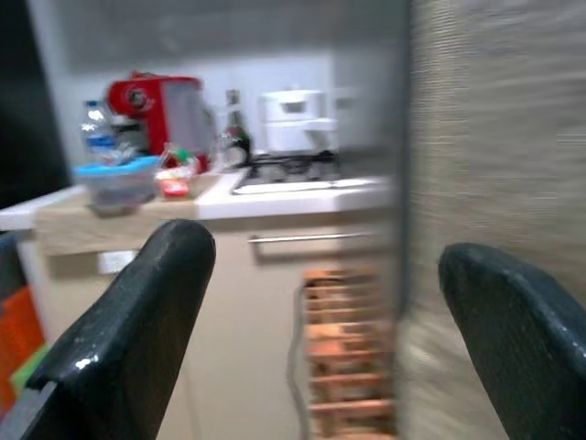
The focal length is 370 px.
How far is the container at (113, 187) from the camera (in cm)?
70.7
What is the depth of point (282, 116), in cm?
90.8
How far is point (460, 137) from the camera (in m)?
0.22
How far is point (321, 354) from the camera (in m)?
0.52
